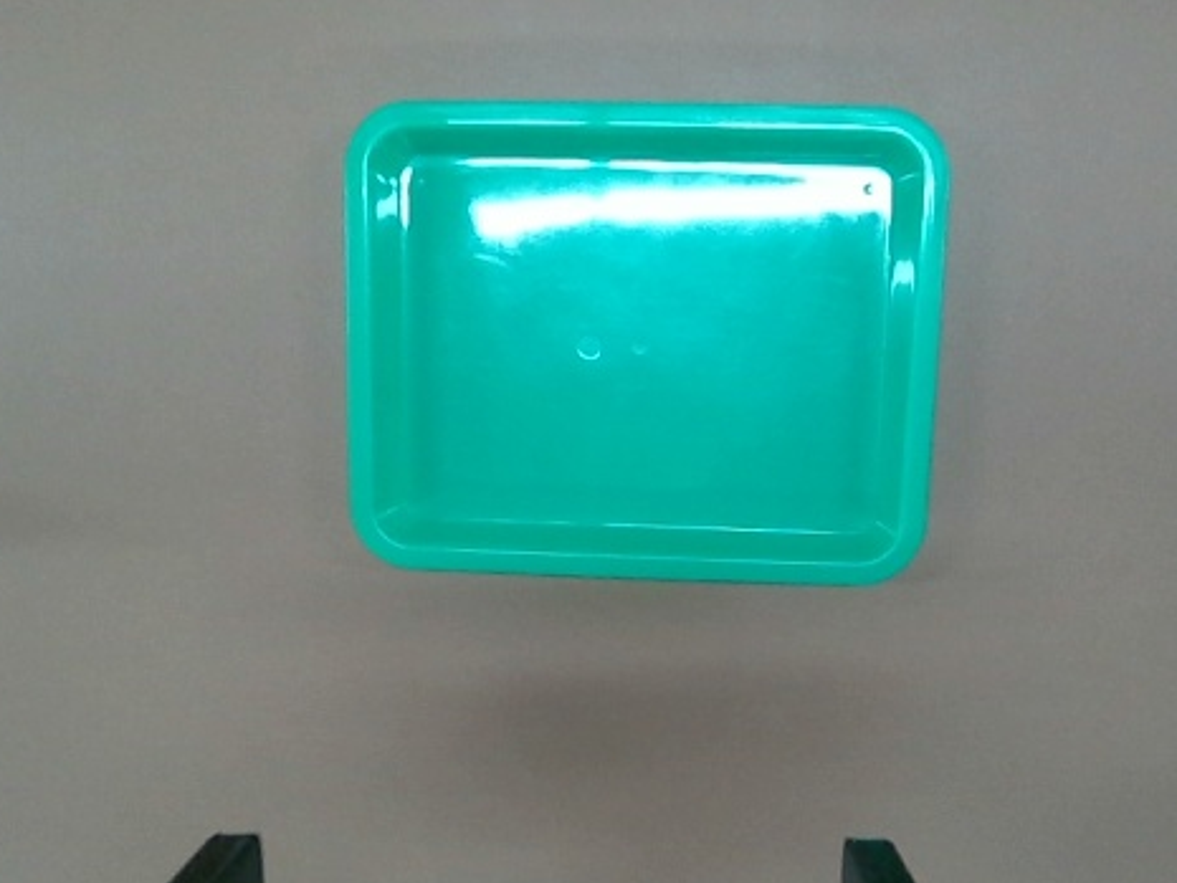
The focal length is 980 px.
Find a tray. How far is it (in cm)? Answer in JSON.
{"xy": [641, 325], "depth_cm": 57.7}
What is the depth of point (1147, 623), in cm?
58.7
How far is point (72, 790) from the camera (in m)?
0.646
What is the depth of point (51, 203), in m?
0.586
